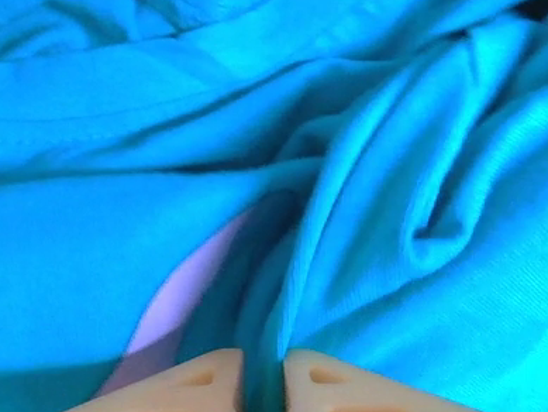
Can you tell how far point <331, 405> is from the camera? (in centimetres) Roughly 7.5 cm.
What's the depth to point <382, 387>? (in centimetres) 7.8 cm from the camera.
From the camera, how far is point <402, 405>? (in centimetres) Roughly 7.5 cm.
Estimate the distance that separates point <331, 405> and point <334, 411>. (in centimetres) Looks like 0.1 cm.
How far is point <382, 387> away from point <324, 361>? (in centimetres) 1.2 cm
